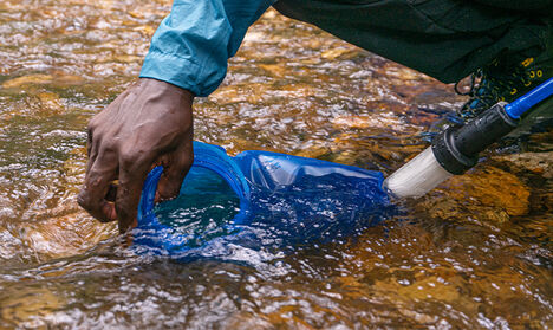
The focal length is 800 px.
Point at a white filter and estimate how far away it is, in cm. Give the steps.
Position in the image: (417, 176)
Edges: (388, 189), (441, 166)
Span in pixels = sqrt((441 - 388)^2 + (189 - 166)^2) = 58 px
Actual span ≈ 6.2 cm
Distance = focal length * actual span / span in pixels = 800 * 6.2 / 58 = 85.5 cm
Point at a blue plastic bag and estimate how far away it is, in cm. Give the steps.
Position in the image: (259, 204)
Edges: (138, 215), (384, 192)
Span in pixels = sqrt((384 - 138)^2 + (215 - 192)^2) = 247 px
Actual span ≈ 26.5 cm
Distance = focal length * actual span / span in pixels = 800 * 26.5 / 247 = 85.8 cm
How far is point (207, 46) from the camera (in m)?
0.754
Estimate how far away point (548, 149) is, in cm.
103.5
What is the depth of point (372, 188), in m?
0.891
